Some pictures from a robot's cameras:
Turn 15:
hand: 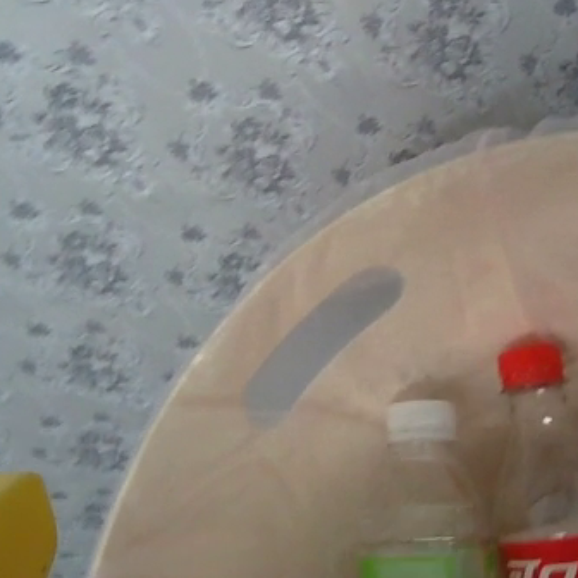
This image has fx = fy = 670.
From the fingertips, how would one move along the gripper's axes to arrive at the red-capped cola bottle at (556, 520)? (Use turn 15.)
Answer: right by 7.4 cm, down by 14.8 cm, forward by 13.1 cm
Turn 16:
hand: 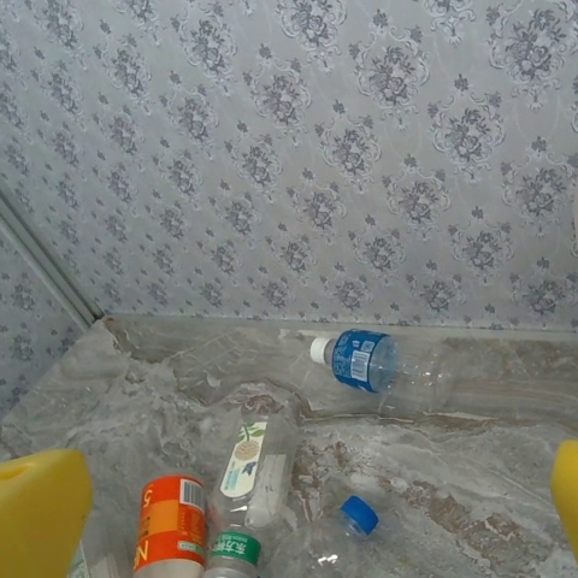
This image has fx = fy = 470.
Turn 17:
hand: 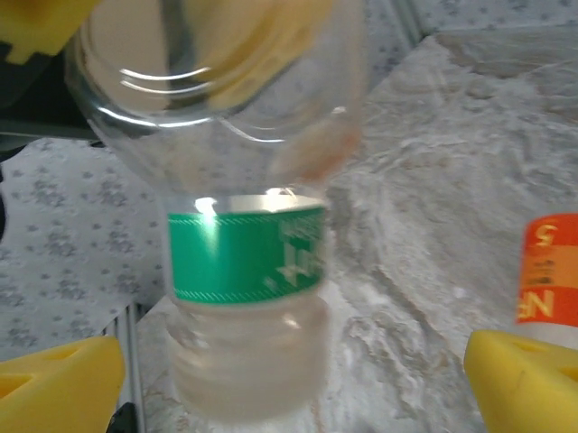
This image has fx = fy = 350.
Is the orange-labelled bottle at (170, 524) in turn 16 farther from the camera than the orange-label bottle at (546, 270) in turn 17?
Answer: yes
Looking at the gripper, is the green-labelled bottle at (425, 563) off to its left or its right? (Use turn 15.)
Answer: right
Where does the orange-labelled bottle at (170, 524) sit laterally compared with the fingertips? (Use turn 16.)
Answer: left by 12.7 cm
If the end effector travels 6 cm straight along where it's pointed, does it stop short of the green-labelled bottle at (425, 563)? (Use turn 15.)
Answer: yes
